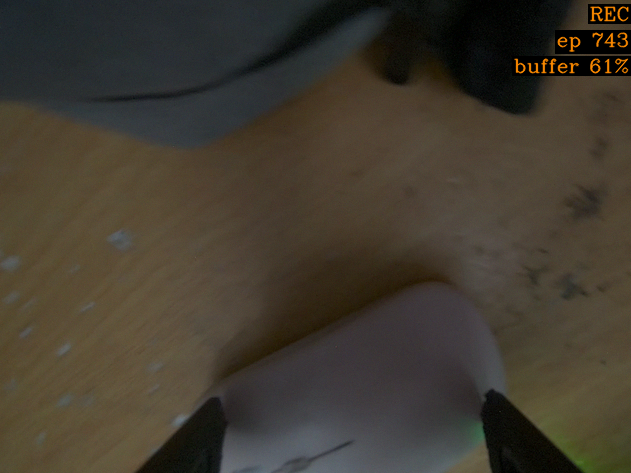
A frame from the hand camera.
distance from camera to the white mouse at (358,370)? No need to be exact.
Approximately 9 cm.
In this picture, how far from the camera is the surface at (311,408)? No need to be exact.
It's about 9 cm away.
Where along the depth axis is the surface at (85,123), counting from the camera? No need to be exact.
The camera is 11 cm from the surface at (85,123).
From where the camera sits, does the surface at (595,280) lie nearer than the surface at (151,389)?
Yes
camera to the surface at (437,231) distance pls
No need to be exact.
Roughly 10 cm.
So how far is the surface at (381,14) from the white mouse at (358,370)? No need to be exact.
It comes to 10 cm.
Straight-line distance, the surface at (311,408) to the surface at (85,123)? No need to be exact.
roughly 11 cm
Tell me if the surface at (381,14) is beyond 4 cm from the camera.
Yes
